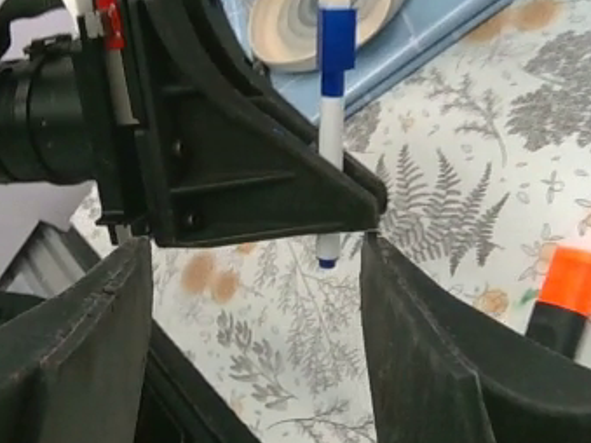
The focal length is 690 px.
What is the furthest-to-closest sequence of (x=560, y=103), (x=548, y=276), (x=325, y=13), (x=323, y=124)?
(x=560, y=103)
(x=548, y=276)
(x=323, y=124)
(x=325, y=13)

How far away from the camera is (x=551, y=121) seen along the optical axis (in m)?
0.428

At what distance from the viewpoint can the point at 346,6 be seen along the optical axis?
23.6 cm

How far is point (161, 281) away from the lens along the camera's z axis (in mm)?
609

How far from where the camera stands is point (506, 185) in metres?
0.429

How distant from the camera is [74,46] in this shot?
0.797ft

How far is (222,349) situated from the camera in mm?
523

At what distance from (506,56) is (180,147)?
0.979 ft

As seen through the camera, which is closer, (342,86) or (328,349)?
(342,86)

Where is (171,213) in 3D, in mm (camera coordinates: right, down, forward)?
(-48, -3, 263)

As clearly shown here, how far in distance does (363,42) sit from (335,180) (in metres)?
0.309

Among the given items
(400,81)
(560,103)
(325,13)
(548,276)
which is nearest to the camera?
(325,13)

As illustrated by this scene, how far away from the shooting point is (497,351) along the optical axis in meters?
0.088

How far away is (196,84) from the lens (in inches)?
9.65

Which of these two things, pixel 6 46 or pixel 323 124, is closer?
pixel 323 124

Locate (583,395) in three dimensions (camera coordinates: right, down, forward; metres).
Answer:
(0.028, 0.017, 0.070)

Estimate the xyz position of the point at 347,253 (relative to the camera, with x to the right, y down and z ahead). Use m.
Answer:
(0.036, 0.022, 0.486)

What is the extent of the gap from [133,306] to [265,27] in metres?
0.569

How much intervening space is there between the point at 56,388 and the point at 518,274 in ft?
1.163

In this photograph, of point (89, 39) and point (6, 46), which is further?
point (6, 46)

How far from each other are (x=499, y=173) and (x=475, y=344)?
36.3cm

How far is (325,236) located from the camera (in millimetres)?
276

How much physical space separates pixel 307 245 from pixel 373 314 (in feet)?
1.263
